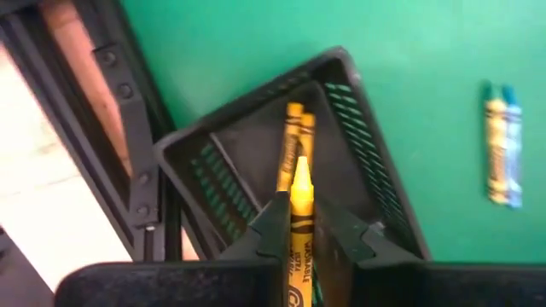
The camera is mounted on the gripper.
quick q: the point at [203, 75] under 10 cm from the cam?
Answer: No.
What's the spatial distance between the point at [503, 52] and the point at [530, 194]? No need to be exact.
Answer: 11 cm.
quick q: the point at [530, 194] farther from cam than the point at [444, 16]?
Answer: Yes.
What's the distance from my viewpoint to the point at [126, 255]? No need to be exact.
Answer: 25 cm.
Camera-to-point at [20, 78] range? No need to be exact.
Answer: 19 cm.
